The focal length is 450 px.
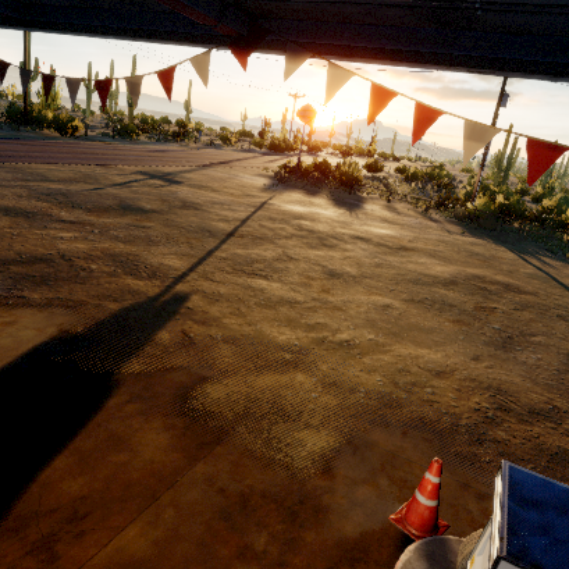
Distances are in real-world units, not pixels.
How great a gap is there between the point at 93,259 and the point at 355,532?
25.4 ft

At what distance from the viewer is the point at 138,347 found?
6.53 m

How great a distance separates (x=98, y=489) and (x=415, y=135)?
421 cm

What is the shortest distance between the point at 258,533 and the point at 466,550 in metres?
1.67

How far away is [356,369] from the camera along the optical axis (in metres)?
6.85

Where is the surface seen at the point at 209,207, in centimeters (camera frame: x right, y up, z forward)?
(-268, 280, 1610)

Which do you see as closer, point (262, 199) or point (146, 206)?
point (146, 206)

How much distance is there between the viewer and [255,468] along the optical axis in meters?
4.60

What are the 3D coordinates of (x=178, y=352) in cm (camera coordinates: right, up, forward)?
(-152, -97, 659)

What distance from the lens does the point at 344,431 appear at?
5.31 meters

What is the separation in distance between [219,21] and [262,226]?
10.9m

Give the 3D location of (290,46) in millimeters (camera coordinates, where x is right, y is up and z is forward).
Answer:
(62, 2374, 4347)

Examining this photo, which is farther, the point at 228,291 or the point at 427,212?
the point at 427,212

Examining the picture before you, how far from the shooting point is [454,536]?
405 cm

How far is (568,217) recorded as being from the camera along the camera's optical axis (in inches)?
1037

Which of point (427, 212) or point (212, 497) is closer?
point (212, 497)

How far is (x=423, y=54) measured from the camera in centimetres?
382

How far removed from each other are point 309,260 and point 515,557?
10400 mm

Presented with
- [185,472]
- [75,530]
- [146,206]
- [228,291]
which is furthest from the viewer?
[146,206]

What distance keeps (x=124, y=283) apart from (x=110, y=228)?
3.82 m

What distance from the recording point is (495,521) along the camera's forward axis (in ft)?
6.82

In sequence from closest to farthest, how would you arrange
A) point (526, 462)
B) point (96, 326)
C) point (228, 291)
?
point (526, 462) < point (96, 326) < point (228, 291)

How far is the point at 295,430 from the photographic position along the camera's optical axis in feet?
17.3
